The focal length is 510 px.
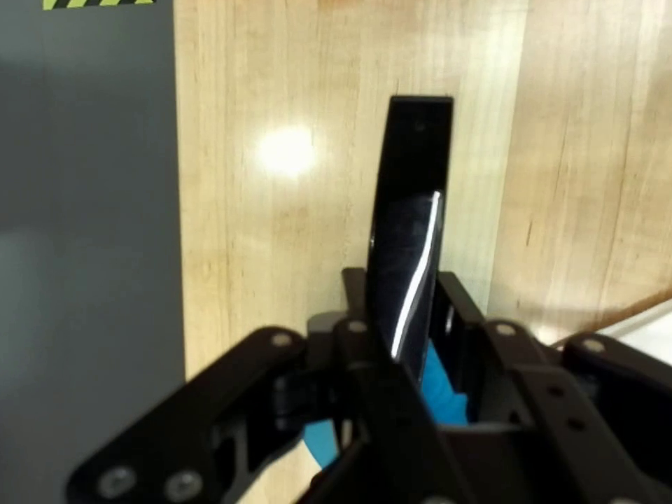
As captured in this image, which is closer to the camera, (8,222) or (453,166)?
(453,166)

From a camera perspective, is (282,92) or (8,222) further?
(8,222)

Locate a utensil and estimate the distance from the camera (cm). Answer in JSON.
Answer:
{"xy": [416, 181], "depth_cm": 14.7}

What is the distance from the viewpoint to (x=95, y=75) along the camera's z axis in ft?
5.318

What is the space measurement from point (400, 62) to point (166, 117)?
55.57 inches

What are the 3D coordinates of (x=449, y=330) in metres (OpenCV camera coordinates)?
(0.033, 0.023, 0.150)

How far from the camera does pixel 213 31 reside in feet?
1.007

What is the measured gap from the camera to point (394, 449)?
0.079 metres

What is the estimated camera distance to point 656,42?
8.87 inches

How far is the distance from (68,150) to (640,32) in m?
1.865

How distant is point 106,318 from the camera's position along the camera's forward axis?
1833 millimetres

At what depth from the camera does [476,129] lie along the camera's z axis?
0.261 meters

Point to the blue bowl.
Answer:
[321, 443]

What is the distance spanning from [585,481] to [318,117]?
24.8 cm

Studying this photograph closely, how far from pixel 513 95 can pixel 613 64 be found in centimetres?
4.2

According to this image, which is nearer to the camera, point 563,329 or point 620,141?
point 620,141

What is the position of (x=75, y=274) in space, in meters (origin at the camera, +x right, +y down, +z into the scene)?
(-0.967, 0.082, 1.861)

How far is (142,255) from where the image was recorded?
1.690 m

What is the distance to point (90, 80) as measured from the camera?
1634 millimetres
